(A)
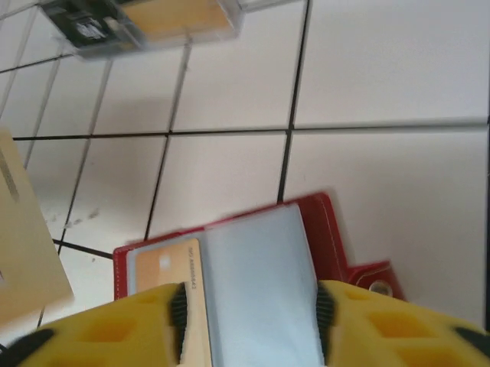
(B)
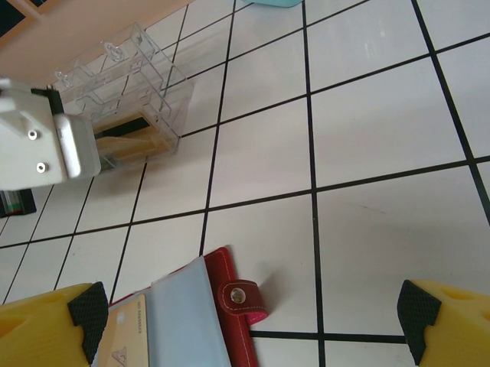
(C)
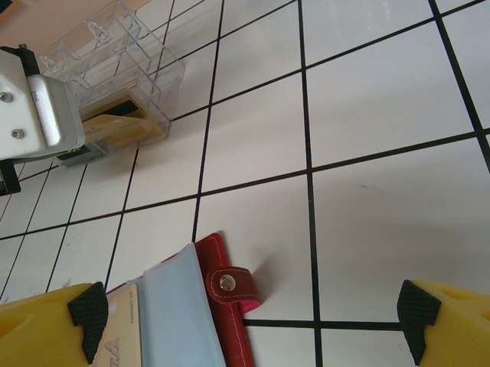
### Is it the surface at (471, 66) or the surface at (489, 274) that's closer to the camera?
The surface at (489, 274)

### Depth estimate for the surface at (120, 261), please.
0.280m

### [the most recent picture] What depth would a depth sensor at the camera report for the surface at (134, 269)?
0.267m

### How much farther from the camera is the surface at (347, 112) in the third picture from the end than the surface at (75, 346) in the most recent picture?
0.092m

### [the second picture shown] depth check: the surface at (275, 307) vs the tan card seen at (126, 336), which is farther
The tan card seen at (126, 336)

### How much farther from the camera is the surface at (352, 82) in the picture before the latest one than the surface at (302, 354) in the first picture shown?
0.114m

